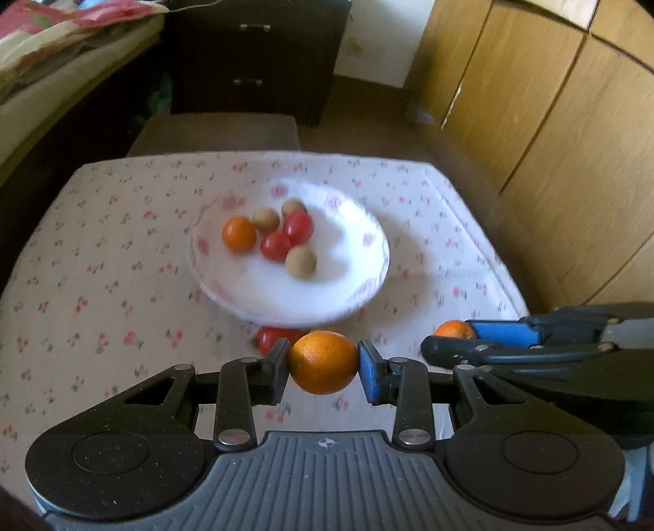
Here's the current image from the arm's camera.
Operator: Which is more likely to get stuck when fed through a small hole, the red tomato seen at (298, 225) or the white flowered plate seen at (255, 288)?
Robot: The white flowered plate
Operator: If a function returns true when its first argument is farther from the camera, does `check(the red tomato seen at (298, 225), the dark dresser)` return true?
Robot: No
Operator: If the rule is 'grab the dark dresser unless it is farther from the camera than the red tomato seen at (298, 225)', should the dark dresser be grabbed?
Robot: No
